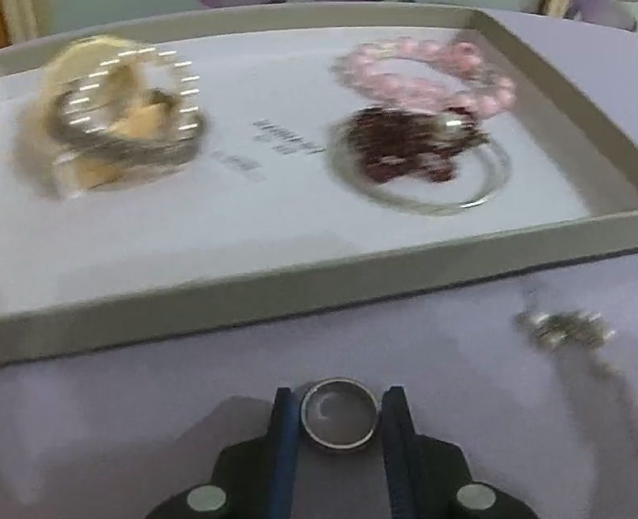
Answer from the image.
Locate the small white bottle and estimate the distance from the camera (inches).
Small white bottle not visible.
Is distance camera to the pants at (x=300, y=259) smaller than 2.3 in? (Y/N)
Not in view.
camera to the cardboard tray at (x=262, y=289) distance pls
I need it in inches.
5.2
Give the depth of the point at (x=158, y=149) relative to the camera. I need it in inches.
6.7
